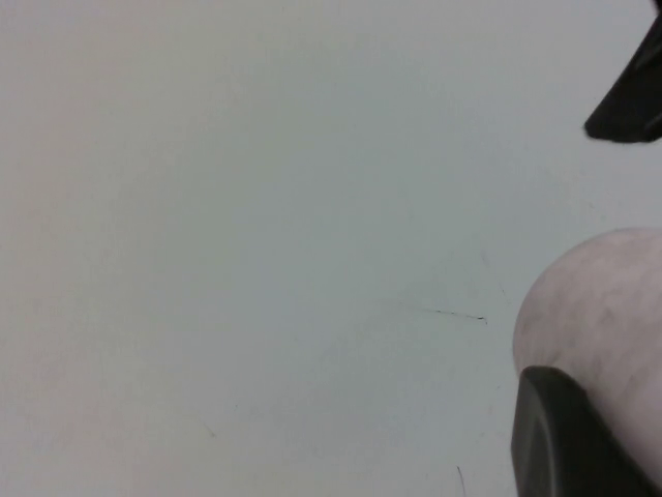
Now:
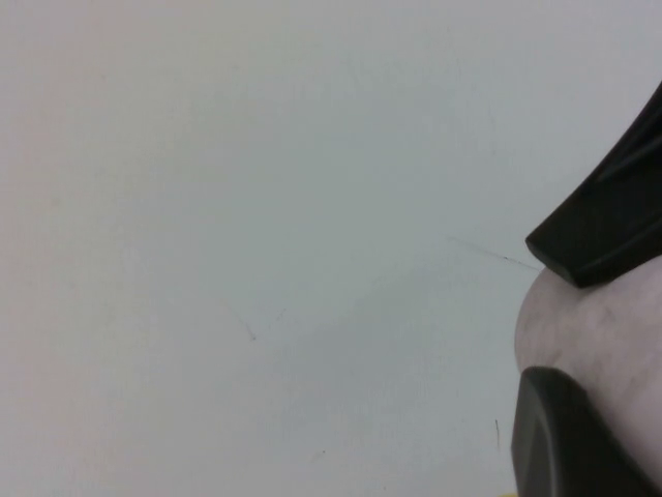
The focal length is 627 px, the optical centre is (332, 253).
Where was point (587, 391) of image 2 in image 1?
on the gripper
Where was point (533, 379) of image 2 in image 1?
on the gripper
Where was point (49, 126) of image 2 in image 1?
out of view
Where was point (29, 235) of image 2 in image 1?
out of view
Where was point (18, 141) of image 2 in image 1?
out of view
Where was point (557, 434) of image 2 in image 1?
on the gripper
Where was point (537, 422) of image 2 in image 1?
on the gripper
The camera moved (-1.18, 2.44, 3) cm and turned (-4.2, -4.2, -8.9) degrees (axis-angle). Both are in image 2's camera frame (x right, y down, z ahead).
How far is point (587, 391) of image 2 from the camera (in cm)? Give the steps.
Same point in image 1: it moves with the camera, so can't triangulate
Depth ~ 9.9 cm
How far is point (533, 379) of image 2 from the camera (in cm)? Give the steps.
Same point in image 1: it moves with the camera, so can't triangulate
Depth ~ 11.0 cm
